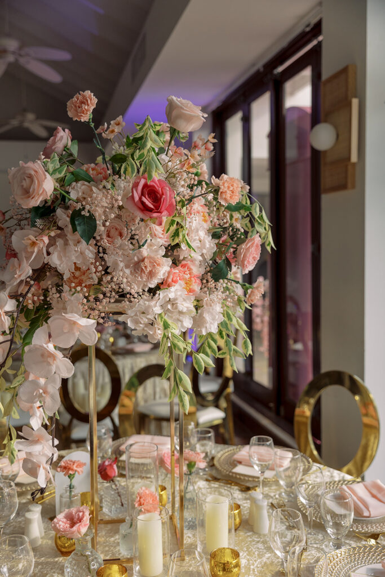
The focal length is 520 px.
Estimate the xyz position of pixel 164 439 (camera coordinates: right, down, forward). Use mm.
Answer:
(-100, 546, 1888)

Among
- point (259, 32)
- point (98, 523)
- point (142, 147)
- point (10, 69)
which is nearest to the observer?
point (142, 147)

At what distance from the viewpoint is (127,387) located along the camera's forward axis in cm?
221

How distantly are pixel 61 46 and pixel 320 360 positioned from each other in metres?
5.71

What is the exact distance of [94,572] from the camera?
3.67 feet

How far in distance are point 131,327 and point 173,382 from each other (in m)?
0.13

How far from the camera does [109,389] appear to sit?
11.4 ft

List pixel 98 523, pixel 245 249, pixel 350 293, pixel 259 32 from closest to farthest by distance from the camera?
pixel 245 249 → pixel 98 523 → pixel 350 293 → pixel 259 32

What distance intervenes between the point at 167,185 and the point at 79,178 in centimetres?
18

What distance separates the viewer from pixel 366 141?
2.26 m

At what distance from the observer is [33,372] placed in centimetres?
92

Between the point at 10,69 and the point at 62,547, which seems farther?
the point at 10,69

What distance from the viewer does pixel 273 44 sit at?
3.59 meters

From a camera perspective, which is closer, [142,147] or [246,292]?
[142,147]

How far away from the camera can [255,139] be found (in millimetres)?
4320

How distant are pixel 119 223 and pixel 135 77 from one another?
4.44m

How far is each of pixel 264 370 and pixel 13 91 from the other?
7.28 meters

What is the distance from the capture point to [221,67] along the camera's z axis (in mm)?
4098

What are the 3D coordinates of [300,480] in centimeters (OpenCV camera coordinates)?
(33, 60, 162)

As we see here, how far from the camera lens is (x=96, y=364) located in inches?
135

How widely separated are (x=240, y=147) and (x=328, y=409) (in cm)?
307

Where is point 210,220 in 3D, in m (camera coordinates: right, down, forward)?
(0.04, -0.15, 1.14)
